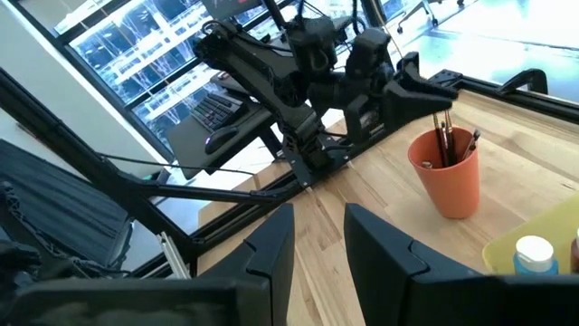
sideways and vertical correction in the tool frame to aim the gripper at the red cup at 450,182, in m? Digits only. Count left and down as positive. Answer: -0.187, 0.099
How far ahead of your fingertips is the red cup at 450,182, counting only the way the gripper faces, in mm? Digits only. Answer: 246
